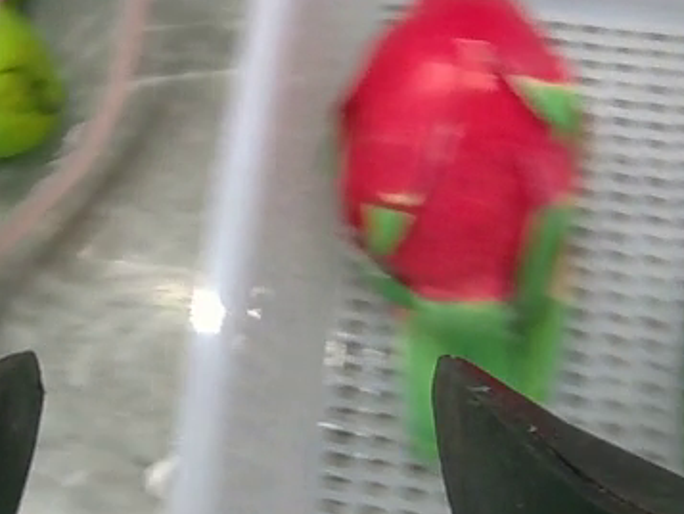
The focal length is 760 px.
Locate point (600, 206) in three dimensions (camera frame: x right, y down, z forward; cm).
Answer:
(11.6, -2.3, 35.6)

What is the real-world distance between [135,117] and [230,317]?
16.7cm

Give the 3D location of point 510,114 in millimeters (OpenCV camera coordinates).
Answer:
(55, -47, 258)

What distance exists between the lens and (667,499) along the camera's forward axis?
8.3 cm

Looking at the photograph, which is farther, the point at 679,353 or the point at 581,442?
the point at 679,353

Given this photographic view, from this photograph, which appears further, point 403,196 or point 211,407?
point 403,196

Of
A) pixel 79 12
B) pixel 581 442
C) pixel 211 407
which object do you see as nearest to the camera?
pixel 581 442

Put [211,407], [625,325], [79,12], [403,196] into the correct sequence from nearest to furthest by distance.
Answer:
[211,407] < [403,196] < [625,325] < [79,12]

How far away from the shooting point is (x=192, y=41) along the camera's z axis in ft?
1.219

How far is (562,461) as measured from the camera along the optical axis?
0.094 m

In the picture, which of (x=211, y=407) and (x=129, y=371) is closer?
(x=211, y=407)

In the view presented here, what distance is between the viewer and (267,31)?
0.255 meters

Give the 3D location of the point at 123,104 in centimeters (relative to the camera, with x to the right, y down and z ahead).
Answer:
(-10.6, -7.4, 35.9)

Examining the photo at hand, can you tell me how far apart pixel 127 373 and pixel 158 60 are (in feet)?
0.508

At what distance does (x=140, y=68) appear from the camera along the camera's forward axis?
366 mm

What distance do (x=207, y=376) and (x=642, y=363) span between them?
20.3 cm

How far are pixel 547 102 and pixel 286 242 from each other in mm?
103

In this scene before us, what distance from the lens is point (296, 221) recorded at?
0.969ft

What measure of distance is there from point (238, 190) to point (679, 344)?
0.691 ft

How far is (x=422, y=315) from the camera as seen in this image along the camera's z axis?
29.4 centimetres

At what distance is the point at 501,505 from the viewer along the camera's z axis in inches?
4.40

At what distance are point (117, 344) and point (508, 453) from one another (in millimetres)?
248

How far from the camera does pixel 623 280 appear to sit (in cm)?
34.5
